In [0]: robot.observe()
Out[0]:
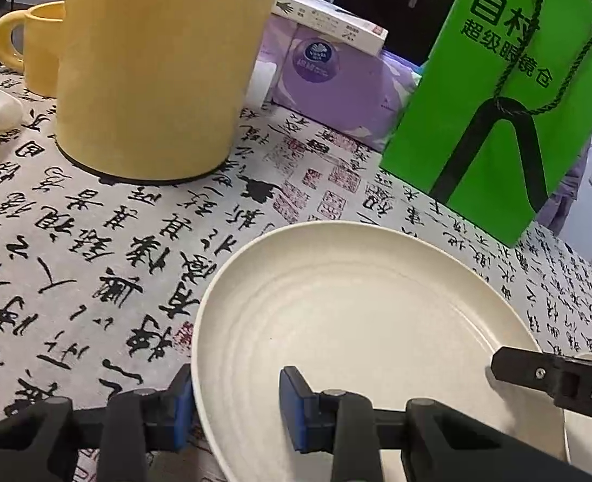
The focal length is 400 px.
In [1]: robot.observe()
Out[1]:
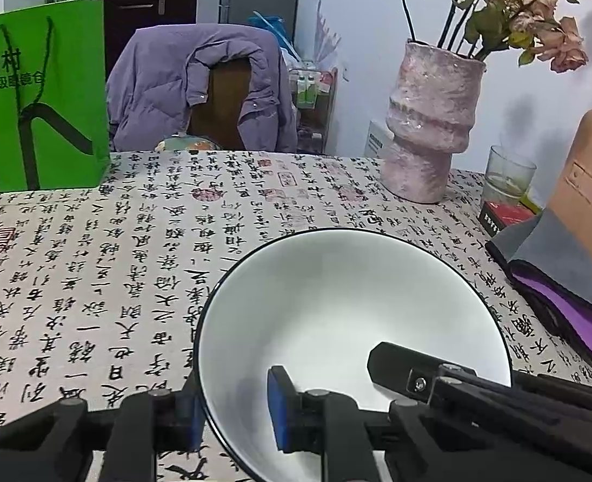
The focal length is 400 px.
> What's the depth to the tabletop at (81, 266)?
0.390m.
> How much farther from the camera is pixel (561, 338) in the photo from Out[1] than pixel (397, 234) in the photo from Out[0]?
0.175m.
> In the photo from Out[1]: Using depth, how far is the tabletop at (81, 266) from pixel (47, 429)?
0.361m.
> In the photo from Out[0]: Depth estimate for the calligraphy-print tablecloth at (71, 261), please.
0.193m.
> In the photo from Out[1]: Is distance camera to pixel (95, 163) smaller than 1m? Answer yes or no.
Yes.
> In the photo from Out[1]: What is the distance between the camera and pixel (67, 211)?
0.471m.
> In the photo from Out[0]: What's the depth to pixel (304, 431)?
0.102m.
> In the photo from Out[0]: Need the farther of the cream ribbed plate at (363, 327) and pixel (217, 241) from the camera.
Pixel (217, 241).
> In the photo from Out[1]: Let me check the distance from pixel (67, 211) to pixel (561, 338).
0.651m.
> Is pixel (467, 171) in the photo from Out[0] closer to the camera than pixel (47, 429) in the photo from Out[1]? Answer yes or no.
No.
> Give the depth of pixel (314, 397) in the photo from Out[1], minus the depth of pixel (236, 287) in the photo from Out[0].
-0.075m.
